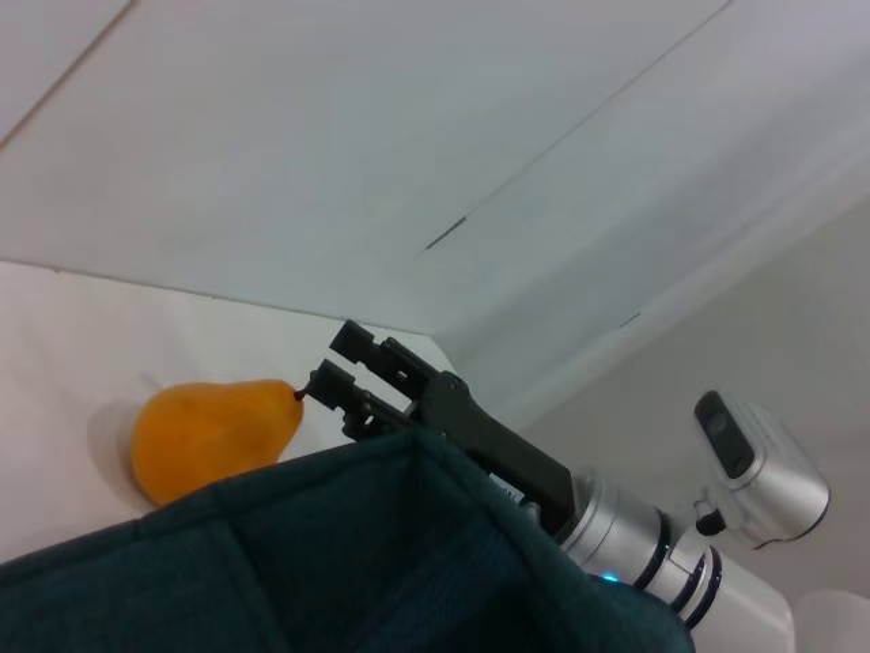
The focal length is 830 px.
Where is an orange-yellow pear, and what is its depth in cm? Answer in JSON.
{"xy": [215, 436], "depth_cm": 39.3}
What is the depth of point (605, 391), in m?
1.616
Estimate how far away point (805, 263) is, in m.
1.497
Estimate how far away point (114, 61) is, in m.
0.354
